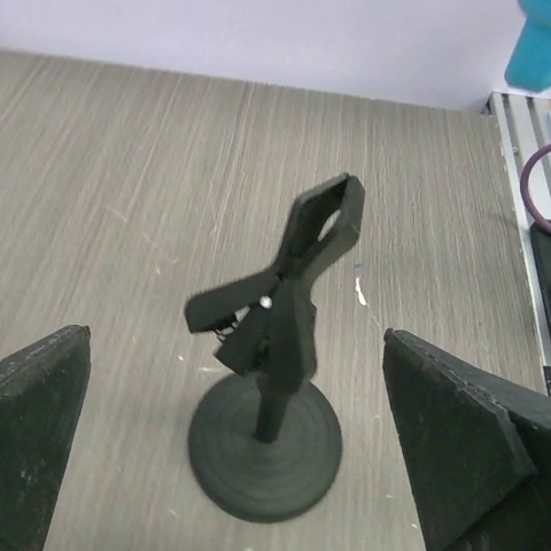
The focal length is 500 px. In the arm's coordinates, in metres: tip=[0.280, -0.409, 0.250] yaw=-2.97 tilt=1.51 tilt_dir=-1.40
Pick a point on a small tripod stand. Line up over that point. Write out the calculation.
Small tripod stand: at (266, 459)
Spot straight below the gripper: (238, 505)
Offset right in the picture ≈ 0.019 m
Offset up in the picture ≈ 0.027 m
Picture right, in the arm's axes = (cos(yaw), sin(yaw)) = (cos(-2.97), sin(-2.97)) = (-0.985, -0.171)
Picture up, in the arm's axes = (-sin(yaw), cos(yaw)) = (0.171, -0.985)
Move = offset right × picture right + offset up × picture up = 0.019 × (-0.985, -0.171) + 0.027 × (0.171, -0.985) = (-0.014, -0.030) m
Goal = tip + move = (0.280, -0.409) + (-0.014, -0.030) = (0.266, -0.439) m
Length of the move = √((-0.014)² + (-0.030)²) = 0.033 m
Already lined up (within 0.02 m)? 0.033 ≥ 0.02, so no
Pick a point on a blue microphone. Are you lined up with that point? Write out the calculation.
Blue microphone: at (543, 39)
Spot straight below the gripper: (238, 505)
Offset right in the picture ≈ 0.107 m
Offset up in the picture ≈ 0.095 m
Picture right, in the arm's axes = (cos(yaw), sin(yaw)) = (cos(-2.97), sin(-2.97)) = (-0.985, -0.171)
Picture up, in the arm's axes = (-sin(yaw), cos(yaw)) = (0.171, -0.985)
Move = offset right × picture right + offset up × picture up = 0.107 × (-0.985, -0.171) + 0.095 × (0.171, -0.985) = (-0.089, -0.112) m
Goal = tip + move = (0.280, -0.409) + (-0.089, -0.112) = (0.191, -0.521) m
Length of the move = √((-0.089)² + (-0.112)²) = 0.143 m
Lined up (within 0.02 m)? 0.143 ≥ 0.02, so no
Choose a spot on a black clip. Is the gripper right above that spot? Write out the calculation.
Black clip: at (266, 339)
Spot straight below the gripper: (238, 505)
Offset right in the picture ≈ 0.010 m
Offset up in the picture ≈ 0.009 m
Picture right, in the arm's axes = (cos(yaw), sin(yaw)) = (cos(-2.97), sin(-2.97)) = (-0.985, -0.171)
Picture up, in the arm's axes = (-sin(yaw), cos(yaw)) = (0.171, -0.985)
Move = offset right × picture right + offset up × picture up = 0.010 × (-0.985, -0.171) + 0.009 × (0.171, -0.985) = (-0.008, -0.011) m
Goal = tip + move = (0.280, -0.409) + (-0.008, -0.011) = (0.272, -0.420) m
Length of the move = √((-0.008)² + (-0.011)²) = 0.014 m
Lined up (within 0.02 m)? 0.014 < 0.02, so yes
